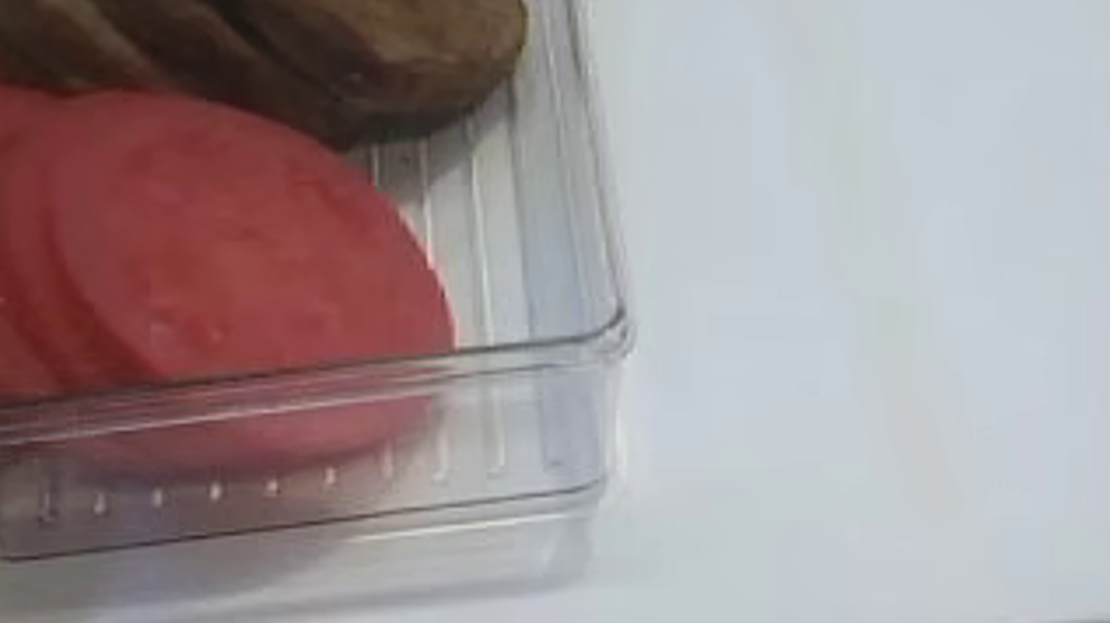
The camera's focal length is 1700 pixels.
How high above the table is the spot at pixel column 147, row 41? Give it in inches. About 1.9 inches
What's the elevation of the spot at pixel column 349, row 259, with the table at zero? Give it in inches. About 1.0 inches
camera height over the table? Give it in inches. About 10.7 inches
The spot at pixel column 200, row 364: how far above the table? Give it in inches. About 1.7 inches
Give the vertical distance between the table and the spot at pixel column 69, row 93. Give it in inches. About 1.7 inches
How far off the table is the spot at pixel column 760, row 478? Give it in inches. About 0.0 inches
